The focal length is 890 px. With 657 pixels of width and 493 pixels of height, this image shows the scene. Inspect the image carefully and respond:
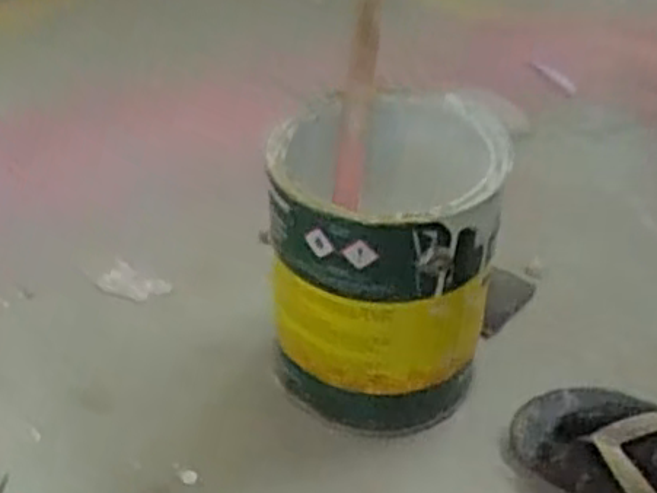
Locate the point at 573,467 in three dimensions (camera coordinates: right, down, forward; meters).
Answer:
(0.173, 0.156, 0.637)

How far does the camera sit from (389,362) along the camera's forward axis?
0.630m

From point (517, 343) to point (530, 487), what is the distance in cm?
16.5

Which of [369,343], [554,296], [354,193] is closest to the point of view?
[369,343]

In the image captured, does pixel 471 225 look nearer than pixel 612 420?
Yes

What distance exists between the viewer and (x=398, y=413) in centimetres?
69.8

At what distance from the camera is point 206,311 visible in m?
0.803

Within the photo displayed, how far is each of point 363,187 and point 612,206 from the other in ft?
1.503

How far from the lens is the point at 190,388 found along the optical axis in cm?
71.1

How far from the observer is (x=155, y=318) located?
0.780m

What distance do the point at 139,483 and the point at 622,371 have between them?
446mm

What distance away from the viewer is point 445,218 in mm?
565

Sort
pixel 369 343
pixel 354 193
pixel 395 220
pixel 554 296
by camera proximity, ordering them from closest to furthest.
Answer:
pixel 395 220 < pixel 369 343 < pixel 354 193 < pixel 554 296

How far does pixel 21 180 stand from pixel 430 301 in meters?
0.508

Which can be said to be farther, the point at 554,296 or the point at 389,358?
the point at 554,296

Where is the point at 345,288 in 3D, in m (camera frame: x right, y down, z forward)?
(0.011, 0.028, 0.590)

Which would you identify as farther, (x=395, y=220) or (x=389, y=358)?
(x=389, y=358)

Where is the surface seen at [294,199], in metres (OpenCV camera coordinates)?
(-0.022, -0.030, 0.572)

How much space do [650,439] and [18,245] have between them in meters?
0.582

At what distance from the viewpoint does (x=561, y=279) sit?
82.6 cm

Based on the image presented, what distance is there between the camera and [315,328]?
63.2 centimetres

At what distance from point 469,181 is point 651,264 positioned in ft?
0.902

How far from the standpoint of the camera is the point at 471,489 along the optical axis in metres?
0.645
